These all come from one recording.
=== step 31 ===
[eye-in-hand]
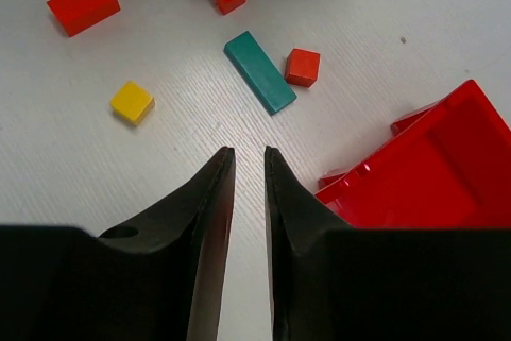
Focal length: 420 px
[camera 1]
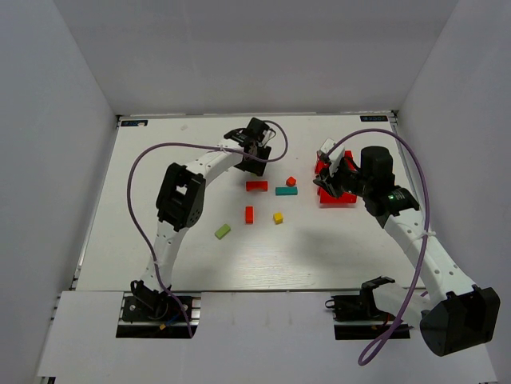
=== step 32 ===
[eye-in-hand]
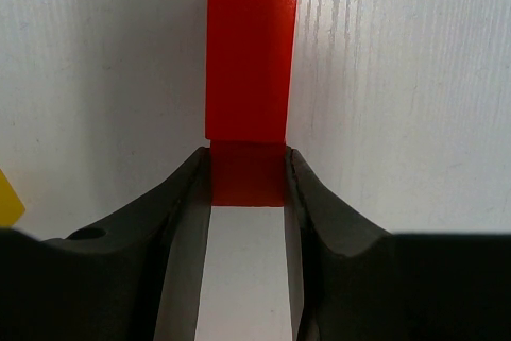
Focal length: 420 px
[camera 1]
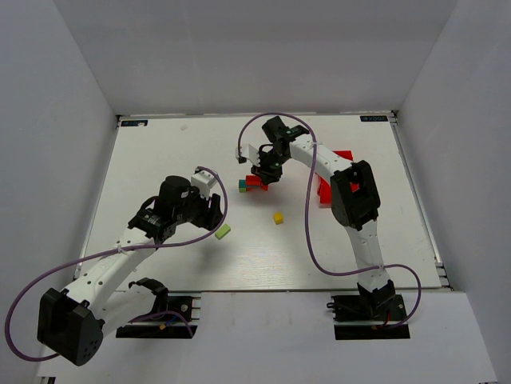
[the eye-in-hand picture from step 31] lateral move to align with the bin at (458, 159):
Right: 18 cm
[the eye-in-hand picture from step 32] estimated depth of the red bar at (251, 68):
12 cm
